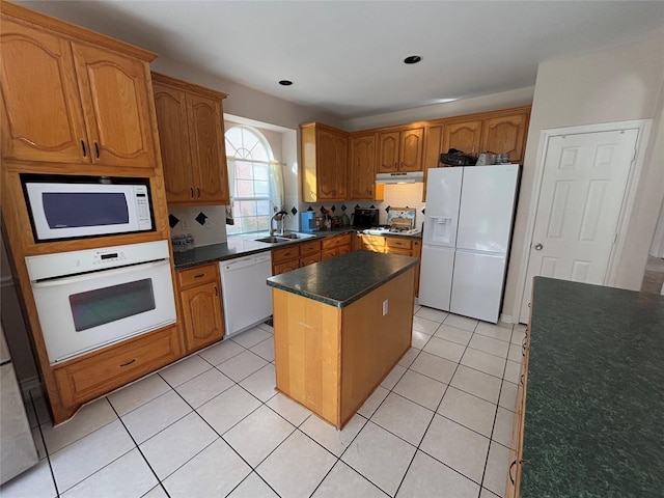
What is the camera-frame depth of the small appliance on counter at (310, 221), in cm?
396.1
